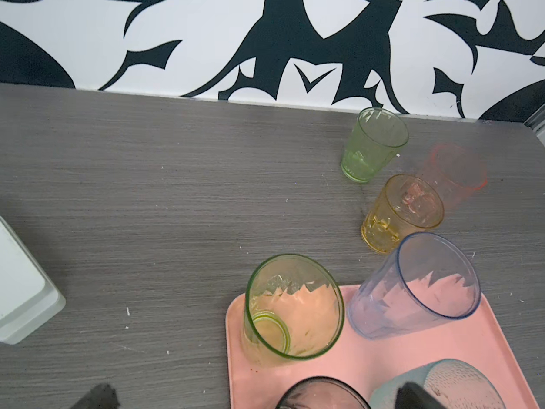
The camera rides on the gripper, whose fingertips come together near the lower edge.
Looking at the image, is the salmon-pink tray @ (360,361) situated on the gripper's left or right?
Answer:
Right
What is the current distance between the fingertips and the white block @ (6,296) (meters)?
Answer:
Approximately 0.309 meters
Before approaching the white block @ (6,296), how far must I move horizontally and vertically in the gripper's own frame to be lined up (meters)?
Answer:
Left by 0.240 meters, down by 0.091 meters
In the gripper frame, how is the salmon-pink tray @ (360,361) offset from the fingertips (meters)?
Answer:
Right by 0.137 meters, down by 0.210 meters, forward by 0.198 meters
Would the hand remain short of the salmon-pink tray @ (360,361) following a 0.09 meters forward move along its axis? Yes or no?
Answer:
Yes
